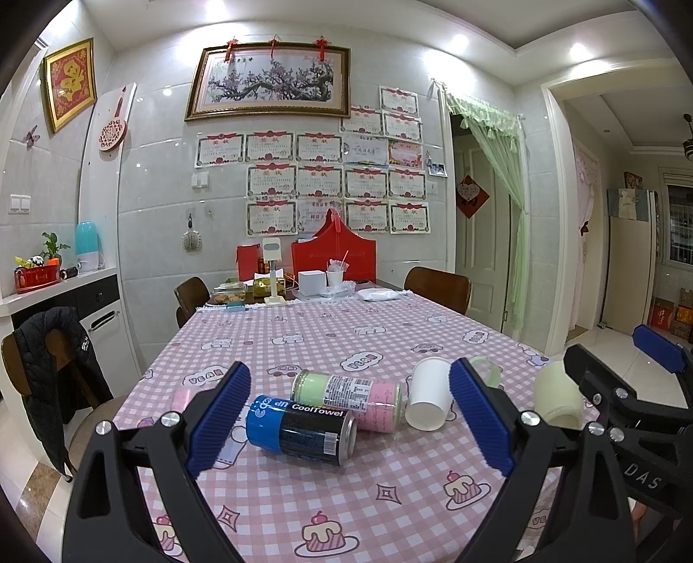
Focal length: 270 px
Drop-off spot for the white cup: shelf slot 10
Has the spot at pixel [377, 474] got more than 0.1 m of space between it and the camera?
Yes
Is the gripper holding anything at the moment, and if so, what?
It doesn't appear to be holding anything
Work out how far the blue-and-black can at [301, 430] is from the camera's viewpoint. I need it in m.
0.24 m
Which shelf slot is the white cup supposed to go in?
Slot 10
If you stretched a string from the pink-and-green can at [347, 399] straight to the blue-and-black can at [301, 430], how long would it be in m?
0.07 m
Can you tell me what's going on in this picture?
A gripper with blue pads is positioned over a table with a pink checked cloth, where cylindrical containers and cups lie, in a room with a framed picture and many certificates on the wall.
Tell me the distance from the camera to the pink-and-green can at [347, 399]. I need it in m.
0.30 m
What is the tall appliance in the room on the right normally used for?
Keeping food cold
